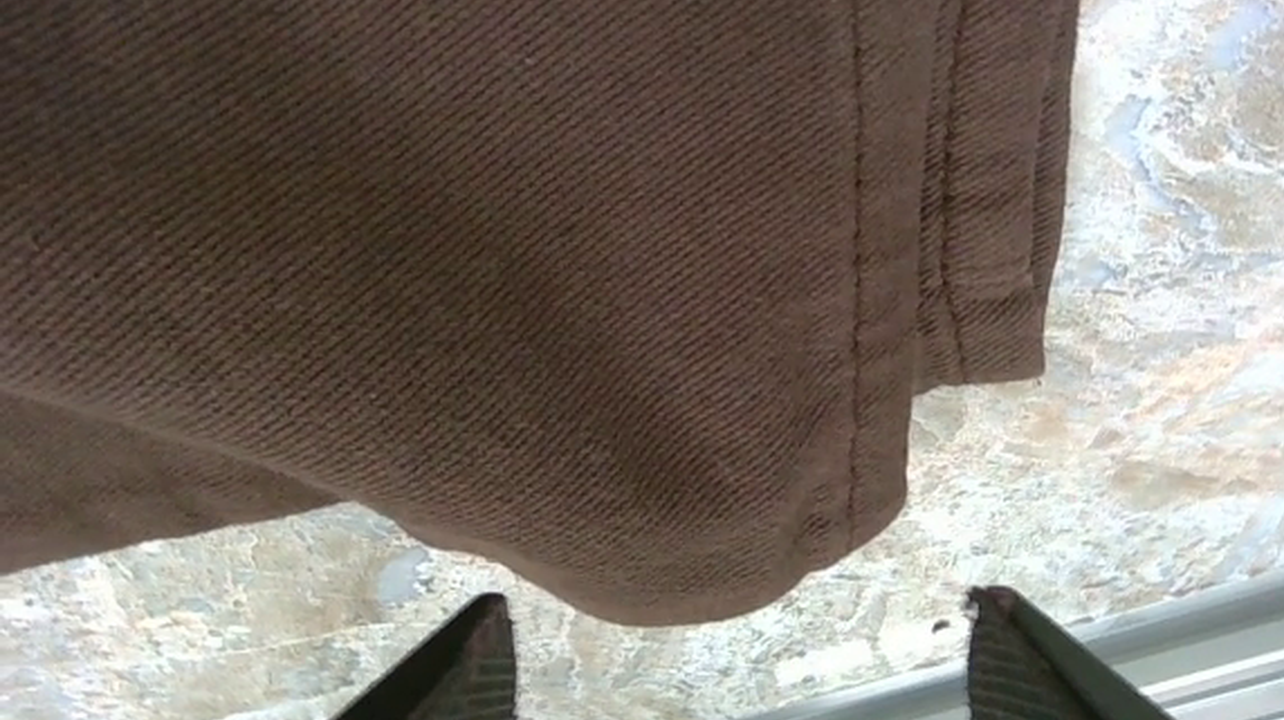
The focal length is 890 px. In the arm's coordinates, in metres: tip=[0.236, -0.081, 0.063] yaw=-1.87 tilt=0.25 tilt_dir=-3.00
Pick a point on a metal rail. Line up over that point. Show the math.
Metal rail: pixel (1255, 651)
Spot straight below the gripper: (718, 444)
Error right in the image: about 0.144 m
Error up in the image: about -0.130 m
Image right, in the arm's axes = (cos(yaw), sin(yaw)) = (cos(-1.87), sin(-1.87)) = (-0.295, -0.956)
Image up, in the arm's axes = (-sin(yaw), cos(yaw)) = (0.956, -0.295)
Move = error right * image right + error up * image up = 0.144 * (-0.295, -0.956) + (-0.130) * (0.956, -0.295) = (-0.167, -0.099) m
Goal = tip + move = (0.236, -0.081) + (-0.167, -0.099) = (0.069, -0.180) m
Distance to move = sqrt((-0.167)^2 + (-0.099)^2) = 0.194 m
Lined up before the move (within 0.02 m)? 0.194 >= 0.02, so no
